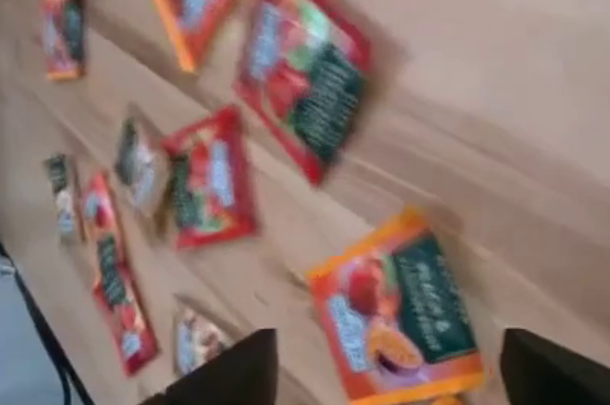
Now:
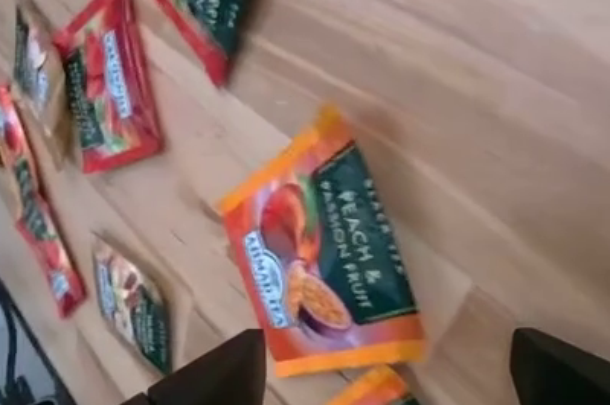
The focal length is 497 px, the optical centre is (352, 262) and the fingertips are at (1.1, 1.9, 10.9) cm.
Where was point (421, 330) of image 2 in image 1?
[480, 365]
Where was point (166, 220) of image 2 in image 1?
[252, 288]
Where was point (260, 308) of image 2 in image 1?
[340, 356]
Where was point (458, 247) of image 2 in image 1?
[502, 303]
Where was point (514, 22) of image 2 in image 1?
[539, 154]
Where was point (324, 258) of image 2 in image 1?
[400, 313]
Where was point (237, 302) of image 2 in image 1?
[314, 352]
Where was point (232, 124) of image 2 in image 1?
[323, 214]
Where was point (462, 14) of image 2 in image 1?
[505, 147]
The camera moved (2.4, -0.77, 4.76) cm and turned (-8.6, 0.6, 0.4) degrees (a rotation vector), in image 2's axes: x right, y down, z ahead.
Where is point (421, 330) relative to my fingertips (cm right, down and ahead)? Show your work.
Match in image 1: (480, 365)
Lens distortion: small
With the camera's turn undone = (480, 365) rotated by (8.6, -0.6, -0.4) degrees = (472, 288)
Parallax in x = 472 - 421 = 51 px
Pixels from centre = 472 - 352 = 120 px
Depth = (focal length * move right - pixels from centre * move ahead) / parallax = (497 * 2.4 - 120 * 4.76) / 51 = (1192.8 - 571.2) / 51 = 621.6 / 51 = 12.2 cm
Right of the camera = (x - centre x) * depth / focal length = (421 - 352) * 12.2 / 497 = 1.7 cm
Down from the camera = (y - centre y) * depth / focal length = (330 - 262) * 12.2 / 497 = 1.7 cm
Offset = (right, down, depth) - fingertips = (1.7, 1.7, 12.2) - (1.1, 1.9, 10.9) = (0.6, -0.2, 1.3) cm
Between the fingers? maybe
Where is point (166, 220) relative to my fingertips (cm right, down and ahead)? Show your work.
Match in image 1: (252, 288)
Lens distortion: small
With the camera's turn undone = (252, 288) rotated by (8.6, -0.6, -0.4) degrees = (246, 214)
Parallax in x = 246 - 166 = 80 px
Pixels from centre = 246 - 352 = -106 px
Depth = (focal length * move right - pixels from centre * move ahead) / parallax = (497 * 2.4 - (-106) * 4.76) / 80 = (1192.8 - (-504.56)) / 80 = 1697.36 / 80 = 21.2 cm
Right of the camera = (x - centre x) * depth / focal length = (166 - 352) * 21.2 / 497 = -7.9 cm
Down from the camera = (y - centre y) * depth / focal length = (220 - 262) * 21.2 / 497 = -1.8 cm
Offset = (right, down, depth) - fingertips = (-7.9, -1.8, 21.2) - (1.1, 1.9, 10.9) = (-9.0, -3.7, 10.3) cm
Between the fingers? no
